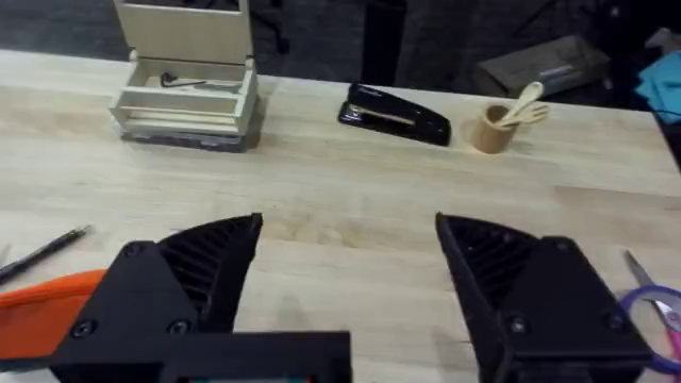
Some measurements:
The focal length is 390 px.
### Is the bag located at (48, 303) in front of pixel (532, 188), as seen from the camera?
yes

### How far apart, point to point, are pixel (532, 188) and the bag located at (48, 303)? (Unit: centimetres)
about 61.0 cm

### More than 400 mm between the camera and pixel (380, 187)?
yes

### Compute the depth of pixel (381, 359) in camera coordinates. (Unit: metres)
about 0.443 m

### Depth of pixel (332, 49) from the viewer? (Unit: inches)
about 76.6 in

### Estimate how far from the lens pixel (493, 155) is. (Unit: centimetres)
about 60.7 cm

